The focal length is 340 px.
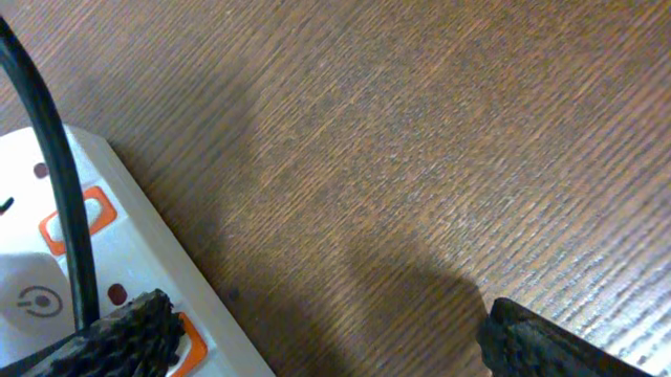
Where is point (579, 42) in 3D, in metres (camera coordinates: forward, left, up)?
(0.110, -0.081, 0.048)

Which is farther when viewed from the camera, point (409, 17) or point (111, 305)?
point (409, 17)

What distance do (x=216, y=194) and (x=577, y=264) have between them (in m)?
0.122

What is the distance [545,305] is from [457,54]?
8.5 cm

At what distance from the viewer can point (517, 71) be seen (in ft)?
0.371

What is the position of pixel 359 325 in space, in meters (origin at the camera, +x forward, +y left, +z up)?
(0.110, -0.009, -0.045)

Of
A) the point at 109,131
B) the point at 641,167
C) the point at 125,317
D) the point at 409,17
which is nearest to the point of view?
the point at 125,317

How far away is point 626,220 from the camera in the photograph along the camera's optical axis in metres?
0.098

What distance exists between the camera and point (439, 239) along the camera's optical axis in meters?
0.109

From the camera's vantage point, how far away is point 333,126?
12.4cm

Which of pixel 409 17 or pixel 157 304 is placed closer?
pixel 157 304

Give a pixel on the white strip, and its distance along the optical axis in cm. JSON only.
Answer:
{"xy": [125, 241], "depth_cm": 11.0}

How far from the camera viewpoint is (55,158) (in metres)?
0.083

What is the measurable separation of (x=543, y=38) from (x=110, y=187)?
0.514 ft

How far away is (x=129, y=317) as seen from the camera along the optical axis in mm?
76

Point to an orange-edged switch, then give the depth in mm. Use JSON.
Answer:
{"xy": [188, 340], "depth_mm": 98}

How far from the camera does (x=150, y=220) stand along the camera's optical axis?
121 millimetres

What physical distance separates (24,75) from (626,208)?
0.542ft

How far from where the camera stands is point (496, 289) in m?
0.103
